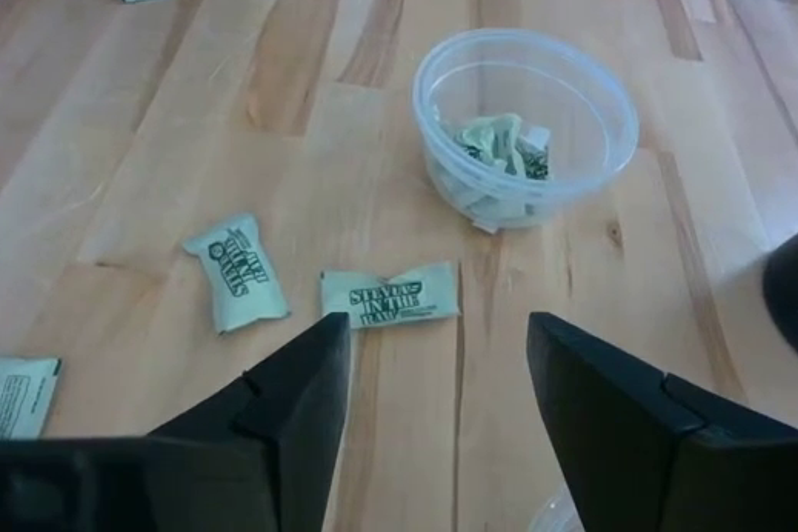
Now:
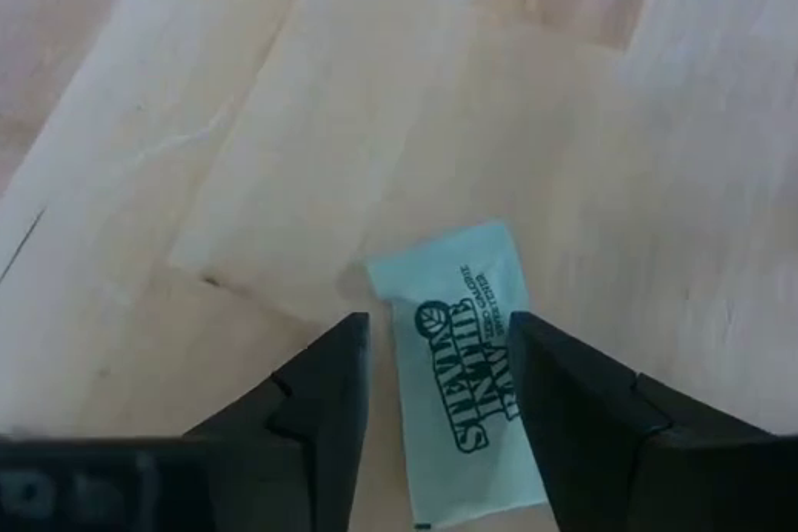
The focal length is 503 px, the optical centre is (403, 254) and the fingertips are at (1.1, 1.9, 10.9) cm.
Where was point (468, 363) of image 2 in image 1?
[235, 261]
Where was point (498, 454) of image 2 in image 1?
[253, 296]
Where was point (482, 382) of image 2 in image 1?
[242, 267]
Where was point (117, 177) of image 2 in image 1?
[39, 227]
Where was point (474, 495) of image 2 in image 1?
[242, 315]
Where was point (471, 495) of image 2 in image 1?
[241, 315]
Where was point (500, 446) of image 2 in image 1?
[254, 293]
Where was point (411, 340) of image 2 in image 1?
[209, 263]
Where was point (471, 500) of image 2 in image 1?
[241, 317]
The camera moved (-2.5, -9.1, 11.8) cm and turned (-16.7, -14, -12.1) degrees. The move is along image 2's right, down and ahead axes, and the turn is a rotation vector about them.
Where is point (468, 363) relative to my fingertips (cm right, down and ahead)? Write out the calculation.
Match in image 1: (235, 261)
Lens distortion: small
Without the rotation = (235, 261) rotated by (16.7, 14, 12.1) degrees = (377, 91)
Parallax in y = 91 - 363 = -272 px
Pixels from centre = 91 - 254 = -163 px
Depth = (focal length × move down - pixels from centre × move ahead) / parallax = (503 × (-9.1) - (-163) × 11.8) / (-272) = (-4577.3 - (-1923.4)) / (-272) = -2653.9 / (-272) = 9.8 cm
Right of the camera = (x - centre x) × depth / focal length = (468 - 403) × 9.8 / 503 = 1.3 cm
Down from the camera = (y - centre y) × depth / focal length = (363 - 254) × 9.8 / 503 = 2.1 cm
Offset = (right, down, depth) - fingertips = (1.3, 2.1, 9.8) - (1.1, 1.9, 10.9) = (0.2, 0.2, -1.1) cm
Is that point where the fingertips would close? yes
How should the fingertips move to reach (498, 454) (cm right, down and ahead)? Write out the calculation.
Match in image 1: (253, 296)
Lens distortion: small
Without the rotation = (253, 296) rotated by (16.7, 14, 12.1) degrees = (388, 130)
Parallax in y = 130 - 454 = -324 px
Pixels from centre = 130 - 254 = -124 px
Depth = (focal length × move down - pixels from centre × move ahead) / parallax = (503 × (-9.1) - (-124) × 11.8) / (-324) = (-4577.3 - (-1463.2)) / (-324) = -3114.1 / (-324) = 9.6 cm
Right of the camera = (x - centre x) × depth / focal length = (498 - 403) × 9.6 / 503 = 1.8 cm
Down from the camera = (y - centre y) × depth / focal length = (454 - 254) × 9.6 / 503 = 3.8 cm
Offset = (right, down, depth) - fingertips = (1.8, 3.8, 9.6) - (1.1, 1.9, 10.9) = (0.7, 1.9, -1.3) cm
Is that point where the fingertips would close? maybe
